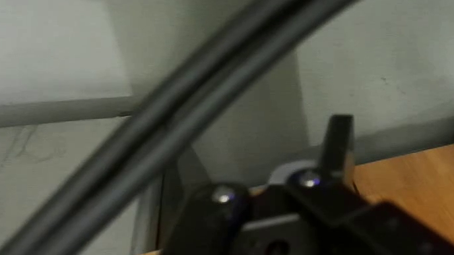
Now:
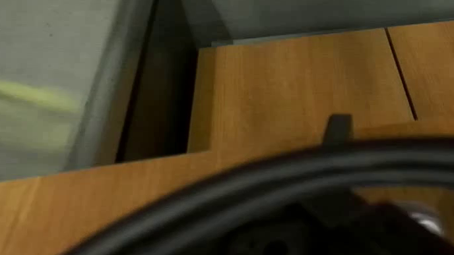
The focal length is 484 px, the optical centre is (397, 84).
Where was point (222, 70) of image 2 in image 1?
hidden
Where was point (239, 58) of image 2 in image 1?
hidden
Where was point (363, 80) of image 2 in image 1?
hidden
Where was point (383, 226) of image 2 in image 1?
on the gripper
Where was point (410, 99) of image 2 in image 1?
hidden
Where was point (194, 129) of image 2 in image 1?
out of view
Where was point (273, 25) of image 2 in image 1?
[252, 177]
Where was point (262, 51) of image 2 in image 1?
hidden
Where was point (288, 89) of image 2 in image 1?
hidden
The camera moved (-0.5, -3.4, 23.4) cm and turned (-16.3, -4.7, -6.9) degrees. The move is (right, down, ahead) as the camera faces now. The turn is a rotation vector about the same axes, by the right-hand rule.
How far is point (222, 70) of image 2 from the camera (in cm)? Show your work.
Same point in image 1: hidden, so can't triangulate
Estimated depth ~ 86.2 cm
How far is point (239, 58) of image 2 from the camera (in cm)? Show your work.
Same point in image 1: hidden, so can't triangulate
Estimated depth ~ 88.9 cm
